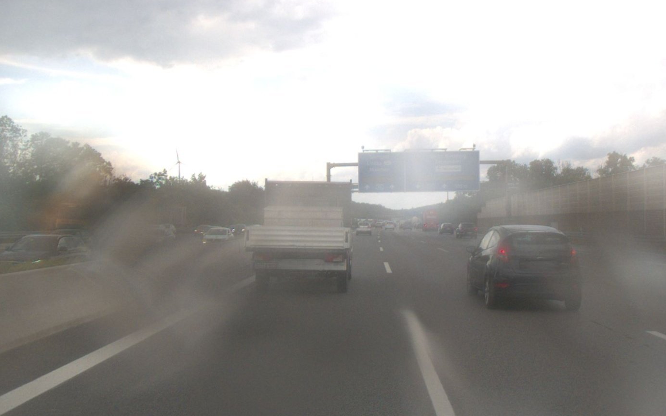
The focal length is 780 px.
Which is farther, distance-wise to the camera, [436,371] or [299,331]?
[299,331]

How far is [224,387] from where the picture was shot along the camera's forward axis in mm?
7314

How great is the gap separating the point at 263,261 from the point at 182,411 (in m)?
7.80

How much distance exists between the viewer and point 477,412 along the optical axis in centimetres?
633

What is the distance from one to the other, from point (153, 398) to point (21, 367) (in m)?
2.20

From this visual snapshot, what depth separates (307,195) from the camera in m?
16.6

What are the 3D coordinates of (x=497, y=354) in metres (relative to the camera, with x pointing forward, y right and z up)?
(9.11, 1.95, -1.65)

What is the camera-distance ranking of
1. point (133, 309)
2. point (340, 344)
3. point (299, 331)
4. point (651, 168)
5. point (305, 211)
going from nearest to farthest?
point (340, 344) → point (299, 331) → point (133, 309) → point (305, 211) → point (651, 168)

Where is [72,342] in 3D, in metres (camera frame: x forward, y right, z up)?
(10.06, -3.30, -1.63)

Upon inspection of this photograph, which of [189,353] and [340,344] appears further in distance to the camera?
[340,344]

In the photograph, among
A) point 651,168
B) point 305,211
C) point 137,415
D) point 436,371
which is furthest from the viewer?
point 651,168

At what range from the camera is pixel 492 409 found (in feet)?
21.0

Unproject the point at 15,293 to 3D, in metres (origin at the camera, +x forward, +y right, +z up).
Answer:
(9.78, -3.89, -1.00)

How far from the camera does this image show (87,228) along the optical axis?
6166cm

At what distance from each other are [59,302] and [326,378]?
16.5 ft

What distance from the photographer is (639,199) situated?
2378 inches

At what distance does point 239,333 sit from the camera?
426 inches

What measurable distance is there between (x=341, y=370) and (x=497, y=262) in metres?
4.66

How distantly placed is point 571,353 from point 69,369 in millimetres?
5728

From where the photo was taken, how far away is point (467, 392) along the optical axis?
272 inches

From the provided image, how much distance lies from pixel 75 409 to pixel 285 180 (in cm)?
1040

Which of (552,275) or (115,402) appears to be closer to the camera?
(115,402)

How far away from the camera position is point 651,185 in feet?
189
